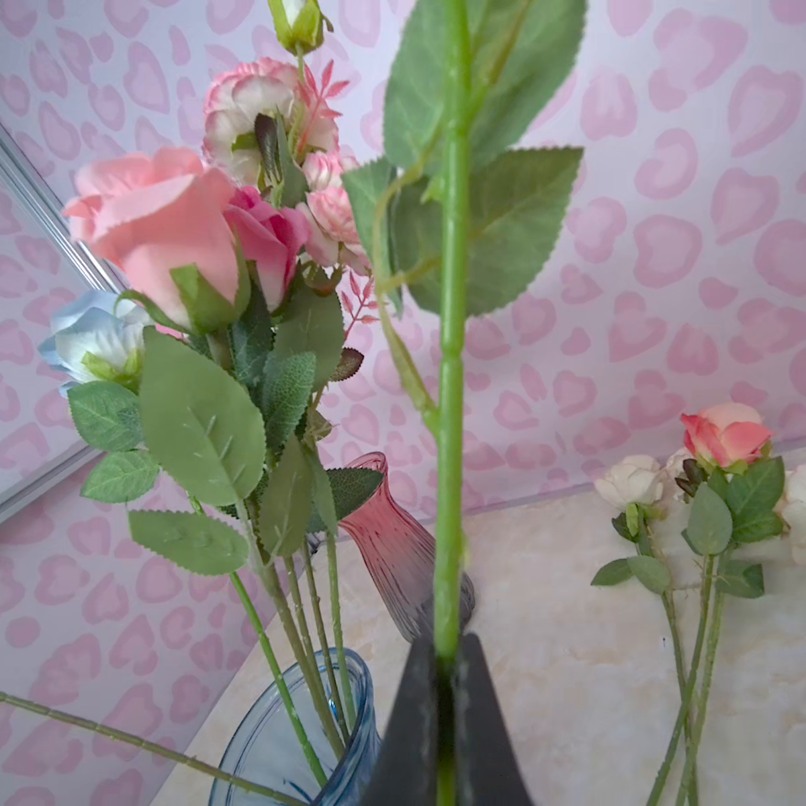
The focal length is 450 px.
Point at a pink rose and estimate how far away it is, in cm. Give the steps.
Location: (146, 208)
Edges: (124, 273), (212, 168)
Size in pixels = sqrt((212 - 124)**2 + (273 - 168)**2) = 137 px
Actual size ~ 4.5 cm
Depth = focal length * actual size / size in pixels = 450 * 4.5 / 137 = 14.8 cm
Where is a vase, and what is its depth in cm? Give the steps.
Location: (397, 547)
Edges: (364, 562), (424, 528)
Size in pixels = sqrt((424 - 364)**2 + (562 - 528)**2) = 69 px
Actual size ~ 7.7 cm
Depth = focal length * actual size / size in pixels = 450 * 7.7 / 69 = 50.2 cm
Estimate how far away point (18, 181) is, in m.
0.704
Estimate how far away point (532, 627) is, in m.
0.491
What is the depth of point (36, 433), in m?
0.664
